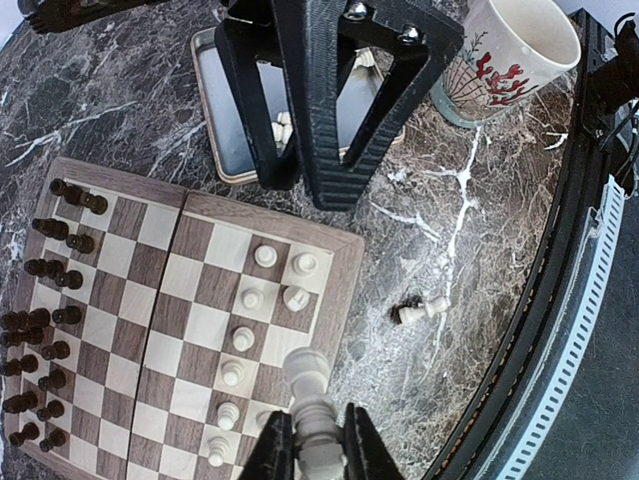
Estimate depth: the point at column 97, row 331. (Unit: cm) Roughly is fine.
23 cm

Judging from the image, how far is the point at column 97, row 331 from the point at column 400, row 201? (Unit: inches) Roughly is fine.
11 in

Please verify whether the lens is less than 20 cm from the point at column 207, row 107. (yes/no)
No

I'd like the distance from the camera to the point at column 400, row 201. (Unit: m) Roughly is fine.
0.30 m

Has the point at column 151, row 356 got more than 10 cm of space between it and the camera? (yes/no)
Yes

